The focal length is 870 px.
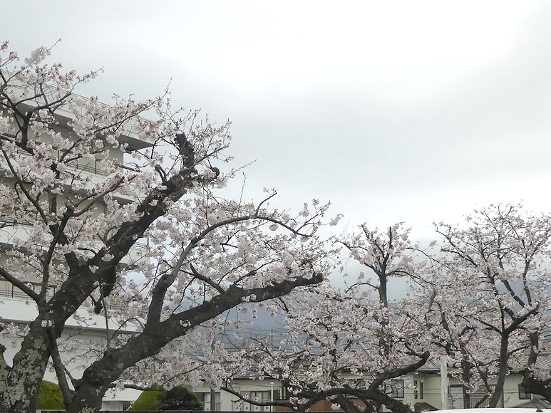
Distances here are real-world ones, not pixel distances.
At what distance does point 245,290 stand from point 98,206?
14499mm

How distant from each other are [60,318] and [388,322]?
407 inches

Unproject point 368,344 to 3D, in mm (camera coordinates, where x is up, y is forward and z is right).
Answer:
(-3811, 24051, 2530)

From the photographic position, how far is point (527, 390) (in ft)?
83.4

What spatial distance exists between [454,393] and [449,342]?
23.8m

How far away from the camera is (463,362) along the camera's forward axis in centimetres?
2328

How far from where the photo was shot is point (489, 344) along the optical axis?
83.4 ft

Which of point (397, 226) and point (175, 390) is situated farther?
point (175, 390)

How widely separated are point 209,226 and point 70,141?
10.9 feet

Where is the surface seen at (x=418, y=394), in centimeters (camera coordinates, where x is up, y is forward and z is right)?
(-1005, 4703, 763)

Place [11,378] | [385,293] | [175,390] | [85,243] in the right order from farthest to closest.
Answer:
[175,390] → [385,293] → [85,243] → [11,378]

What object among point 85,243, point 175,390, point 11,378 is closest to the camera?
point 11,378

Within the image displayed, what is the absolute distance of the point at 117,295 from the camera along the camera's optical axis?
19.6 m

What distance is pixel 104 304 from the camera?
629 inches

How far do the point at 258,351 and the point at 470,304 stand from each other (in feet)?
20.6

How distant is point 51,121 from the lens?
49.5 ft

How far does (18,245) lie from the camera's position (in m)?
16.6

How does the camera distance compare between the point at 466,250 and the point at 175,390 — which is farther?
the point at 175,390

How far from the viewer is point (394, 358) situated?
21.9 metres

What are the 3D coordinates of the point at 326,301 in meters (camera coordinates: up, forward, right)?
(-2.50, 22.90, 1.32)

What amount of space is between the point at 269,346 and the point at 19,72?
1237 centimetres

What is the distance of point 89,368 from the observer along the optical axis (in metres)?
14.4

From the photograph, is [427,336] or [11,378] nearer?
[11,378]
